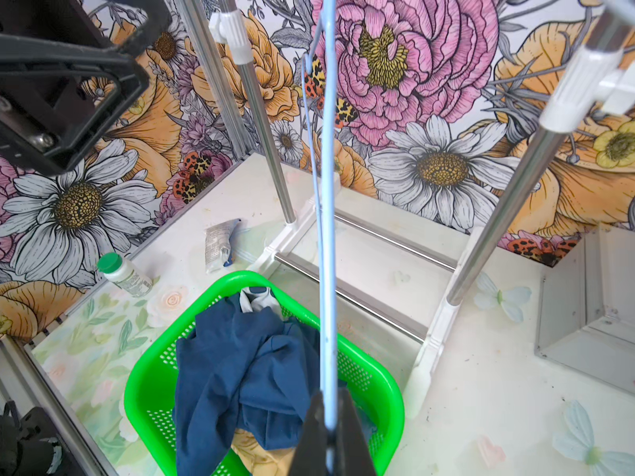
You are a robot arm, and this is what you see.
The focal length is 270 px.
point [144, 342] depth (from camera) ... 0.546 m
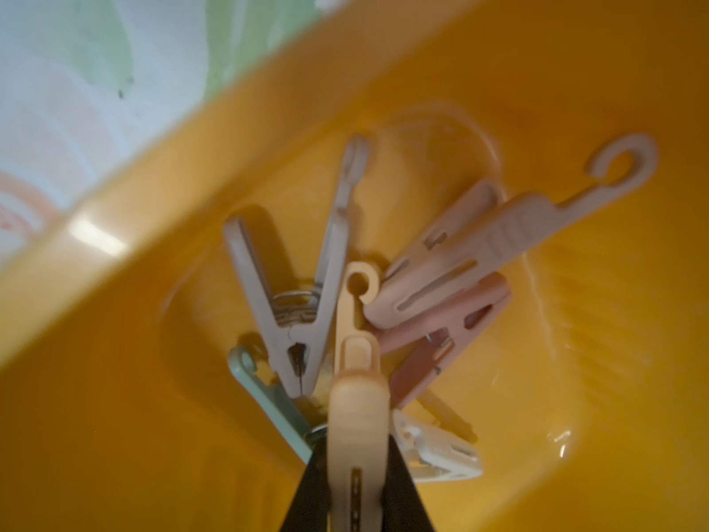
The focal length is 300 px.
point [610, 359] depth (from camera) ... 0.124 m
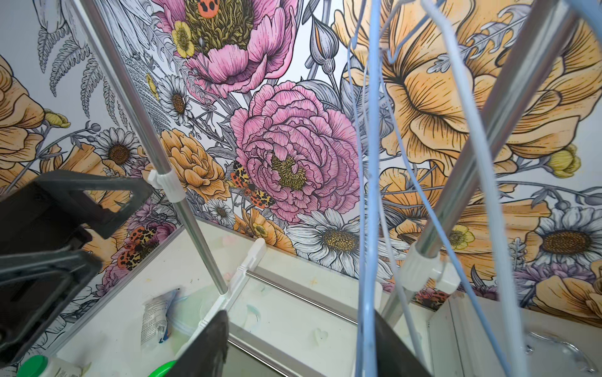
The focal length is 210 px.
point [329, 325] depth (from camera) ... 0.543 m
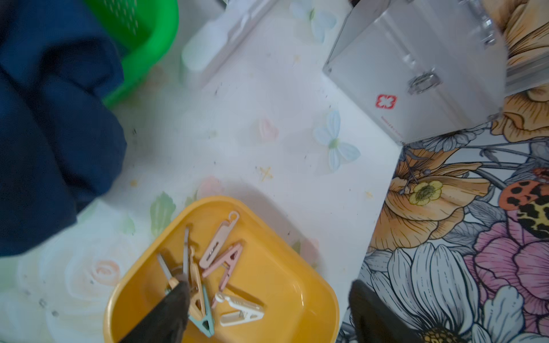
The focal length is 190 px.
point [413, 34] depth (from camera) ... 0.267 m
